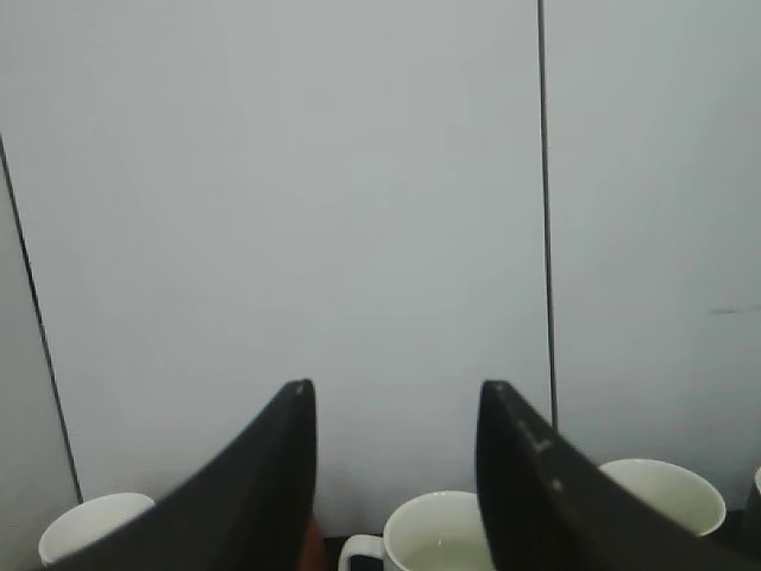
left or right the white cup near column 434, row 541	right
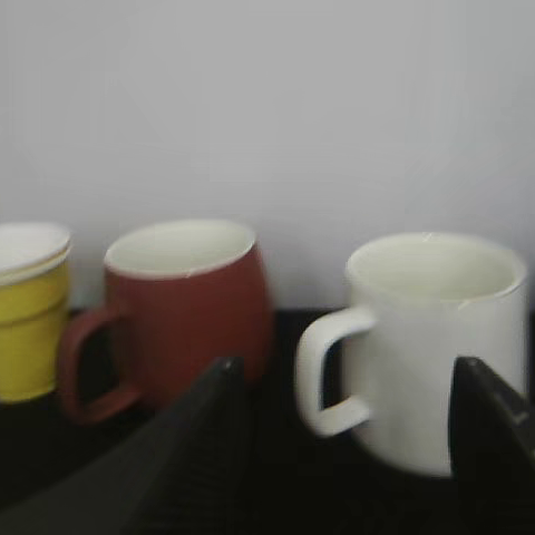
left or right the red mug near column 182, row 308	left
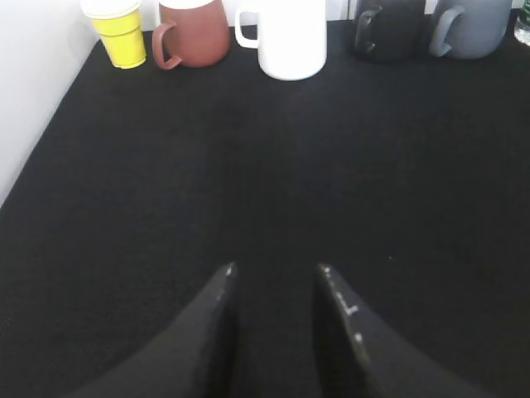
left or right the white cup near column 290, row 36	right
